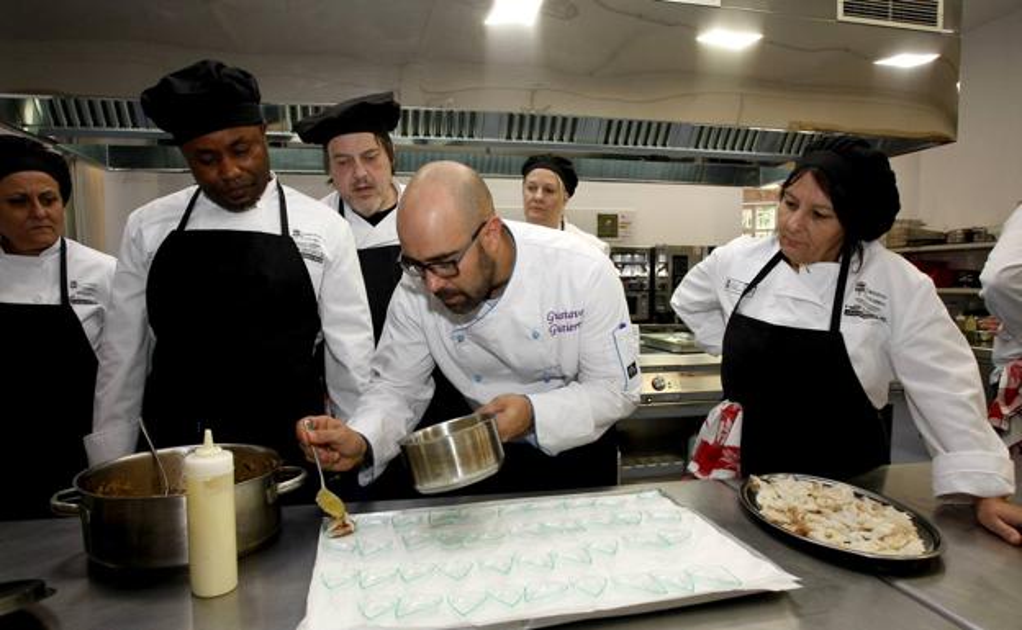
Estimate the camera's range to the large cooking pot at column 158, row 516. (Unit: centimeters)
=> 113.6 centimeters
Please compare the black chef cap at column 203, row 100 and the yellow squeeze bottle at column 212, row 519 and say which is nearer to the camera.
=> the yellow squeeze bottle
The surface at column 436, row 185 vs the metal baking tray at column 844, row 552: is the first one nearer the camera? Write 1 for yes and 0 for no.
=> 0
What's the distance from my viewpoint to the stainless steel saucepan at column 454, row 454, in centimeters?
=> 127.9 centimeters
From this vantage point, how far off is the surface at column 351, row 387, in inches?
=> 74.7 inches
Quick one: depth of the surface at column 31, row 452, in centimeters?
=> 202.5 centimeters
